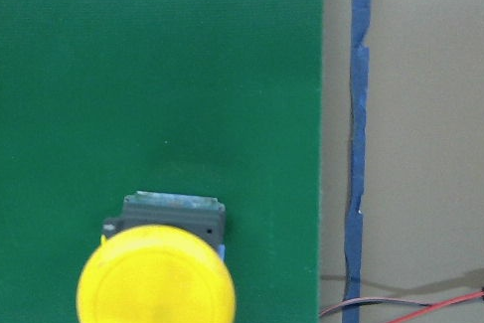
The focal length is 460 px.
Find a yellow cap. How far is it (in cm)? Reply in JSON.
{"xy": [156, 302], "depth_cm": 13.4}
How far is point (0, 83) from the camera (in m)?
0.170
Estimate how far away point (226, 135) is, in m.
0.176
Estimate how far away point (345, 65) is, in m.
0.244
